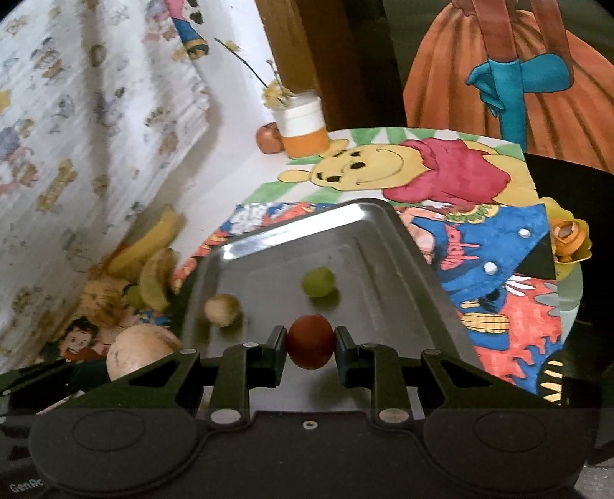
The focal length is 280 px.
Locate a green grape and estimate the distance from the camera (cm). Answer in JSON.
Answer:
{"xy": [317, 282], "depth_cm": 22.1}

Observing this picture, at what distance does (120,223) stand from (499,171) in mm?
508

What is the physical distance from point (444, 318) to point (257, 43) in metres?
0.56

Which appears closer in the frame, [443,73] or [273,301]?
[273,301]

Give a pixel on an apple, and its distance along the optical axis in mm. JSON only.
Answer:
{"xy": [269, 138], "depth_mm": 494}

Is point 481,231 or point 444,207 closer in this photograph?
point 481,231

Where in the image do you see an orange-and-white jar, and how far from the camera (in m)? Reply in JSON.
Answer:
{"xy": [303, 127], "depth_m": 0.421}

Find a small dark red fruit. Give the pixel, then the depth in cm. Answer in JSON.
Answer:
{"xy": [310, 341], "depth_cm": 12.7}

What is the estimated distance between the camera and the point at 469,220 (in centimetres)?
23.3

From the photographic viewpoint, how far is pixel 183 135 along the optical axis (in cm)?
38.0

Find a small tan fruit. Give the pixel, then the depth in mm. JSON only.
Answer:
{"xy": [221, 309], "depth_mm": 222}

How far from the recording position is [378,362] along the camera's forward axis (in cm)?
8.2

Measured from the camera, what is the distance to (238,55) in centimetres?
44.8

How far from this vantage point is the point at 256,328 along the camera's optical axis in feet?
0.74

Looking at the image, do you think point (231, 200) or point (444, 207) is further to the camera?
point (231, 200)

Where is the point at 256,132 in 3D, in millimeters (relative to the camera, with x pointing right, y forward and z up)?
(-101, 507, 254)

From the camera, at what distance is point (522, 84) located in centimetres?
38.9

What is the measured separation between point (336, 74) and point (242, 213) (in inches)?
14.69

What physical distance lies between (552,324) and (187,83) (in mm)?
531

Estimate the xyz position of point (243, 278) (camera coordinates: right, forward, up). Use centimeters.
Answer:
(-6.4, 27.3, -1.4)

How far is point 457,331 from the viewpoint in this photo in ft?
0.52

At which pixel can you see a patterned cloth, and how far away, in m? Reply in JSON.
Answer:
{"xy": [96, 115], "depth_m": 0.259}

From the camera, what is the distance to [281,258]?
28.0 cm
